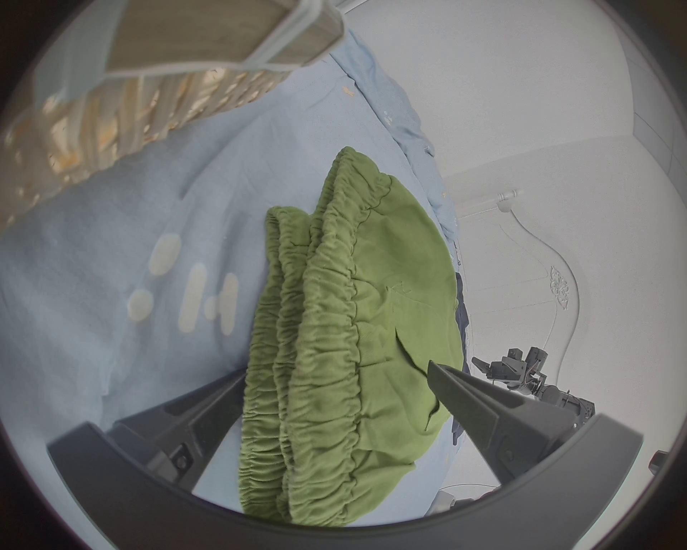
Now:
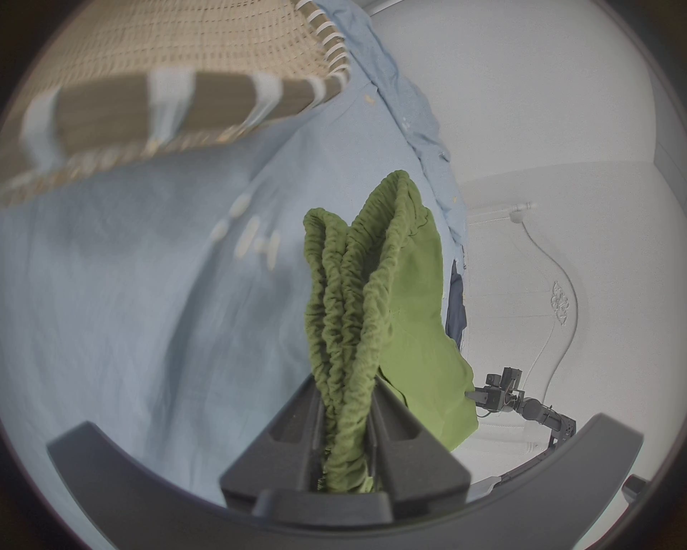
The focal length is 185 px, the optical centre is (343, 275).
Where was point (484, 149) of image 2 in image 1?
[464, 141]
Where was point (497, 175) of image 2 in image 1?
[479, 166]
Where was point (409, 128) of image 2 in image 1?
[392, 122]
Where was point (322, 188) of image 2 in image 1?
[300, 192]
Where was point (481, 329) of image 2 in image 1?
[484, 324]
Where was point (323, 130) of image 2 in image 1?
[296, 117]
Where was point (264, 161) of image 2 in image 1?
[204, 158]
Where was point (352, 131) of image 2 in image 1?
[333, 121]
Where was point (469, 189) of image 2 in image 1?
[454, 183]
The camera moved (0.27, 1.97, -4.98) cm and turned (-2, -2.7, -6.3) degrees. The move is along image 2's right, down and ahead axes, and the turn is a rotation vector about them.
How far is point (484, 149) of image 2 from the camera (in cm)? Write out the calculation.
In image 1: (464, 141)
Lens distortion: too large to triangulate
Depth by eye ~ 109.2 cm
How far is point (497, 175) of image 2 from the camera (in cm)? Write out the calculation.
In image 1: (479, 166)
Lens distortion: too large to triangulate
Depth by eye ~ 121.7 cm
